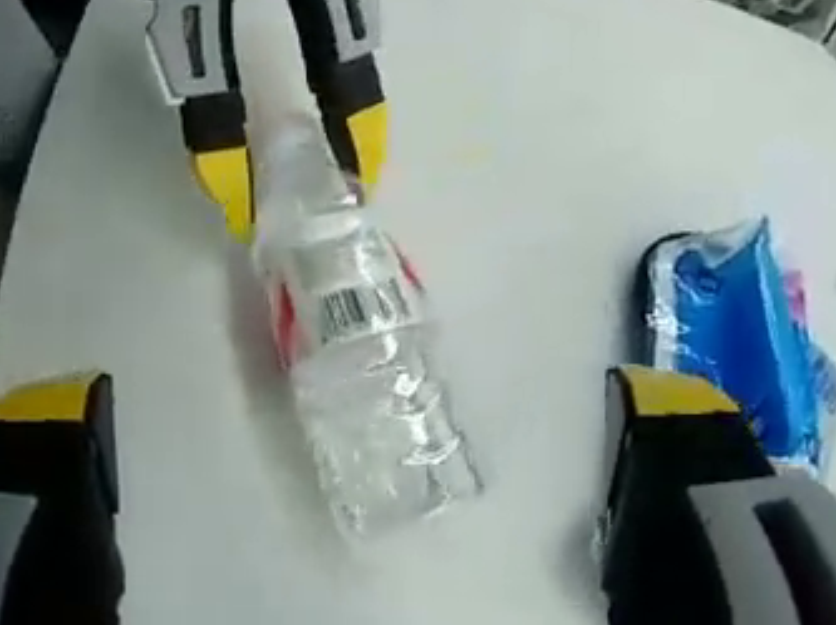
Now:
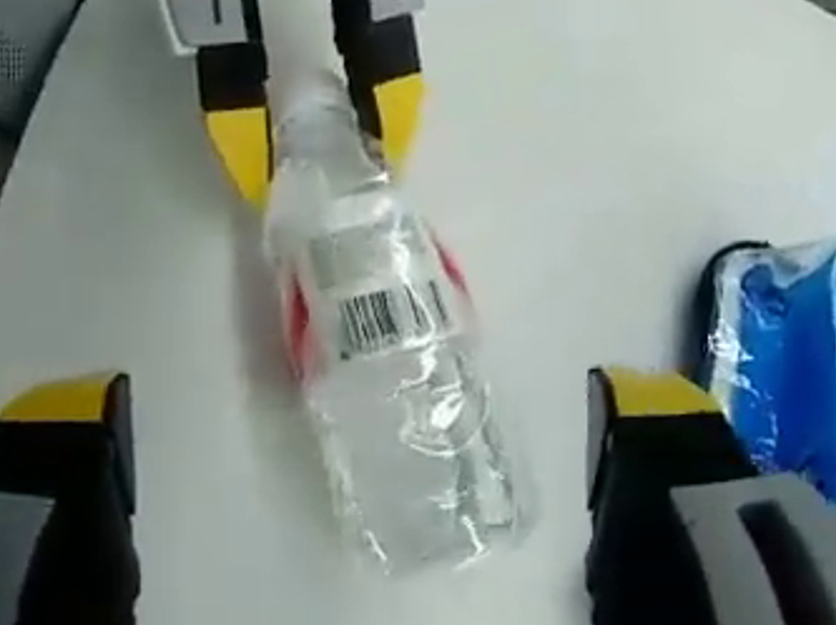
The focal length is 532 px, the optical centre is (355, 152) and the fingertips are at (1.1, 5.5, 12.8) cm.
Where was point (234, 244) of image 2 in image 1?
[225, 265]
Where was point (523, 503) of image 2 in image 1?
[482, 461]
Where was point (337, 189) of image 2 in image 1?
[313, 209]
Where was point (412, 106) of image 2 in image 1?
[380, 133]
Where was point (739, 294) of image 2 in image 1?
[672, 277]
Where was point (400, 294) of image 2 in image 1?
[367, 290]
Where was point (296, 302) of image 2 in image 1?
[284, 303]
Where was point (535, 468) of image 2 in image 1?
[493, 430]
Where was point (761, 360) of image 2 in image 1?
[699, 330]
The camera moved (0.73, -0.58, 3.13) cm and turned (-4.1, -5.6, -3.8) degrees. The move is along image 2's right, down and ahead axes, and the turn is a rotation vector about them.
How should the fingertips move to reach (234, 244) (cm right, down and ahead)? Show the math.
Match in image 1: (225, 265)
Lens distortion: too large to triangulate
Estimated depth ≈ 19.8 cm
Right of the camera = (x - centre x) × depth / focal length = (234 - 355) × 19.8 / 532 = -4.5 cm
Down from the camera = (y - centre y) × depth / focal length = (244 - 152) × 19.8 / 532 = 3.4 cm
From the fingertips = (right, down, depth) - fingertips = (-4.5, 3.4, 19.8) - (1.1, 5.5, 12.8) = (-5.6, -2.1, 7.0) cm
Between the fingers? no
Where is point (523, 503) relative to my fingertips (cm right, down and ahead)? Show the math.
Match in image 1: (482, 461)
Lens distortion: too large to triangulate
Estimated depth ≈ 15.3 cm
Right of the camera ≈ 6.0 cm
Down from the camera ≈ 12.6 cm
From the fingertips = (right, down, depth) - fingertips = (6.0, 12.6, 15.3) - (1.1, 5.5, 12.8) = (4.9, 7.1, 2.5) cm
Between the fingers? no
